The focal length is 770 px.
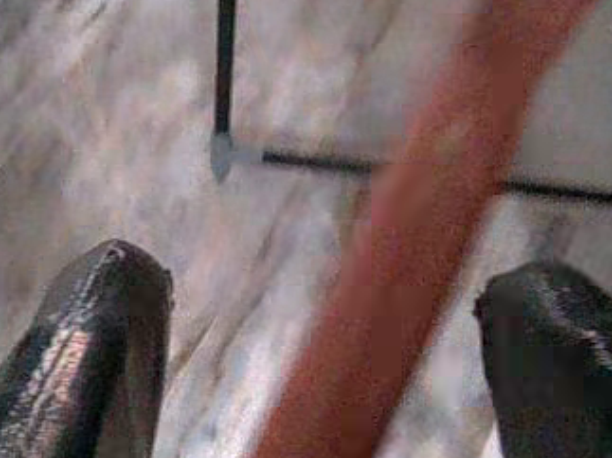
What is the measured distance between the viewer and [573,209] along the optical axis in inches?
35.31

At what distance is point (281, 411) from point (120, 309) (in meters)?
0.019

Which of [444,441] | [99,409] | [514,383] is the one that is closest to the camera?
[99,409]

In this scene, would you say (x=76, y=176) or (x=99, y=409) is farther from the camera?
(x=76, y=176)

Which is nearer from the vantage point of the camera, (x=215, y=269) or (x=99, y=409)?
(x=99, y=409)

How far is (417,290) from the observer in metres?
0.072

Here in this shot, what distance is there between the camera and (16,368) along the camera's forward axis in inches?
2.61

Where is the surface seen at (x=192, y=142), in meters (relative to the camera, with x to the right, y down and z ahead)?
(-0.132, -0.099, 0.885)

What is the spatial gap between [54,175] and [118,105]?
11.3 centimetres

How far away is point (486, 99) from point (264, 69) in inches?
34.39

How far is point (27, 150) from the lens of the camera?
2.835 ft

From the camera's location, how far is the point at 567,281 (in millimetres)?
91

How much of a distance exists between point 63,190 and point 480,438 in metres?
0.520

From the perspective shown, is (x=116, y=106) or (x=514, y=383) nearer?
(x=514, y=383)

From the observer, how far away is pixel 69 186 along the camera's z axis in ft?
2.799

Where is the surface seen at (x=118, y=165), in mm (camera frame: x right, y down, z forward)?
(-214, -72, 866)

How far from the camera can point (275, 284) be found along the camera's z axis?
0.830 meters

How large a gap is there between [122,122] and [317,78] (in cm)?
23.7

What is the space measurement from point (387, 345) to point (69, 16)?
95.2 centimetres

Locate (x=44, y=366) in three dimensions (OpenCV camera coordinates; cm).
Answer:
(-2.3, 1.2, 6.6)

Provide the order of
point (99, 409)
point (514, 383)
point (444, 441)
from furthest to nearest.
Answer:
point (444, 441)
point (514, 383)
point (99, 409)

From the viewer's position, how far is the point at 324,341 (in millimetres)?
70

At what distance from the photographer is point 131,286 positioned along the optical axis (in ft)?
0.268
